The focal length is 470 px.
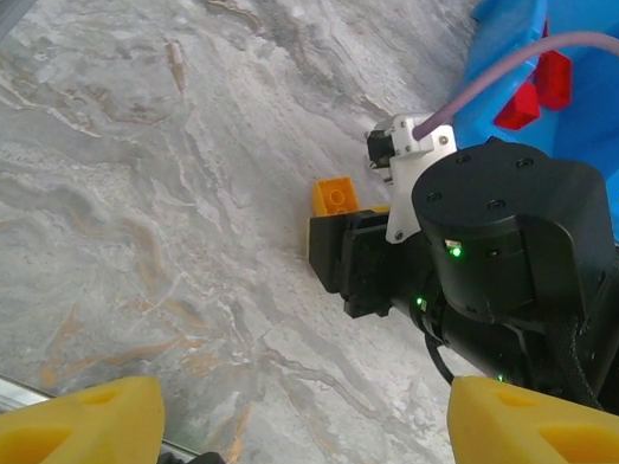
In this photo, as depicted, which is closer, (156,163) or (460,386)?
(460,386)

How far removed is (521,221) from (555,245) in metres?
0.014

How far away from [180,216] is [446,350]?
0.250 meters

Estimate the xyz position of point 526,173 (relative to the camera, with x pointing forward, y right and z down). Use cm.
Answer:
(18.3, 8.5, -2.3)

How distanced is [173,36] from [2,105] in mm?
144

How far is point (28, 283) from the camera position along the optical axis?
0.301 metres

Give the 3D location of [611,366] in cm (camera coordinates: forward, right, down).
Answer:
(19.8, 12.8, 5.7)

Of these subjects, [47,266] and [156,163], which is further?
[156,163]

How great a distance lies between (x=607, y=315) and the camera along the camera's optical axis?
0.668 feet

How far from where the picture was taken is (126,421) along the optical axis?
7.5cm

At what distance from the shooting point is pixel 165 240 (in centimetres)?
34.0

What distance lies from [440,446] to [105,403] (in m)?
0.361

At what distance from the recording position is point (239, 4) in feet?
1.383

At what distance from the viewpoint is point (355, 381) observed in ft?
1.198

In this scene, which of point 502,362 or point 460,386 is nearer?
point 460,386

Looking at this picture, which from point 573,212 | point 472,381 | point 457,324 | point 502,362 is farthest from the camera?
point 457,324

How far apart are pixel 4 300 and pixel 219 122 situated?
0.665 feet

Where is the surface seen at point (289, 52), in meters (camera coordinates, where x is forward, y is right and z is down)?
(0.427, -0.019, -0.166)

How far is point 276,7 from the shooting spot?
43.6 centimetres

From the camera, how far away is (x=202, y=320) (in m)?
0.335

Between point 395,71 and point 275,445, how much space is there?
1.184 feet

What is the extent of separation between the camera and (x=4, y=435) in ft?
0.221

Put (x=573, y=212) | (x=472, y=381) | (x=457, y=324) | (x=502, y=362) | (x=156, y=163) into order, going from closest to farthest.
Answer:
(x=472, y=381) → (x=573, y=212) → (x=502, y=362) → (x=457, y=324) → (x=156, y=163)
